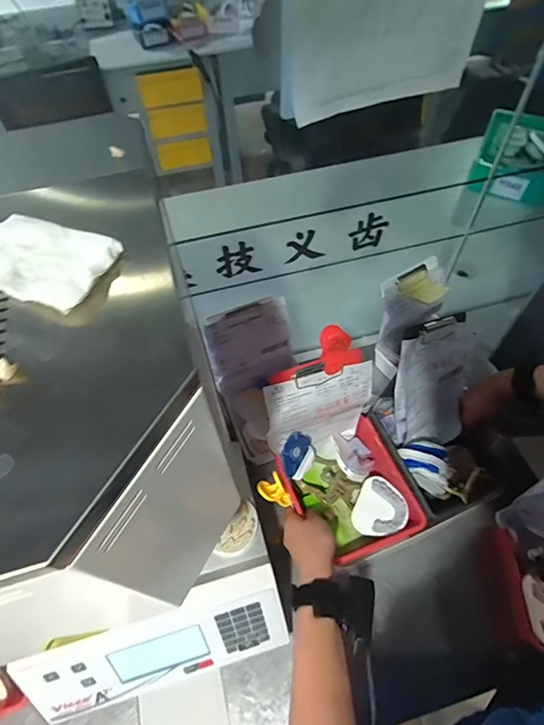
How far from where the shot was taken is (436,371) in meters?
0.604

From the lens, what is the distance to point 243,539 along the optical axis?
581 mm

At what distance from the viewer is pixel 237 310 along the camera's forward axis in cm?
71.5

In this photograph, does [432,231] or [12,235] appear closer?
[12,235]

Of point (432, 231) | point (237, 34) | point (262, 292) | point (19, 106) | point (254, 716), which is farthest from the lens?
point (237, 34)

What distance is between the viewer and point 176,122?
2.196 m

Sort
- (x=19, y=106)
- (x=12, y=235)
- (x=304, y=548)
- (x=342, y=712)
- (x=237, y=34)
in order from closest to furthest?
1. (x=12, y=235)
2. (x=342, y=712)
3. (x=304, y=548)
4. (x=19, y=106)
5. (x=237, y=34)

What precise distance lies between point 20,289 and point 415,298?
652mm

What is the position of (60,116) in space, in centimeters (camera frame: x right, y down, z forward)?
(-96.8, -112.8, 194.7)

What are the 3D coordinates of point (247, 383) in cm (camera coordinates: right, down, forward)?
(-4.7, 3.9, 81.4)

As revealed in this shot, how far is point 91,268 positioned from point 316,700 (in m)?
0.408

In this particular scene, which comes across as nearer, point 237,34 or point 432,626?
point 432,626

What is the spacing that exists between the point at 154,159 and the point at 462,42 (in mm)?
2187

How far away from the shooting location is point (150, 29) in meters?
1.905

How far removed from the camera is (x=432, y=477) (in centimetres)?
58.4

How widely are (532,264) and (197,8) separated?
2.007 metres

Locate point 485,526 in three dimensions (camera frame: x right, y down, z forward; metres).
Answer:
(0.353, 0.272, 0.704)

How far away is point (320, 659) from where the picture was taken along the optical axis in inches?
16.05

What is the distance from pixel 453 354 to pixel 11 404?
55.8 centimetres

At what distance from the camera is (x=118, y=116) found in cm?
207.5

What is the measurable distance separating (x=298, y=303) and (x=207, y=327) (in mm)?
392

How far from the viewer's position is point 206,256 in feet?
2.070

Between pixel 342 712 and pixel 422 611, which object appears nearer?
pixel 342 712
